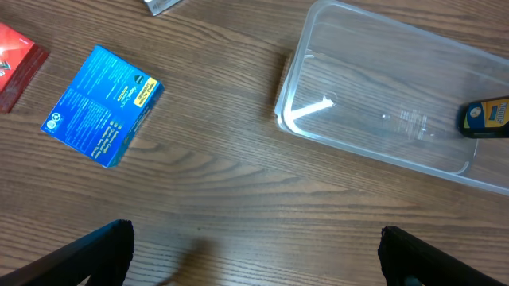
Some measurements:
To the gripper's fingertips, which is closer: the red box at column 24, row 56 or the blue box at column 108, row 99?
A: the red box
B: the blue box
=> B
Getting the container at column 382, row 79 to the red box at column 24, row 56 means moving it which way on screen, right or left?
A: left
B: right
=> A
gripper needs to line up with the bottle at column 483, row 120. which way should it move sideways, left or right?
A: right
B: left
=> A
On the screen, which way vertically is the bottle at column 483, row 120 from the red box at column 24, row 56? Up or down?
A: up
B: down
=> B
Would the fingertips stop short of being level with the container at column 382, row 79 if the gripper moved 40 cm the way it points?
A: Yes
B: No
=> B
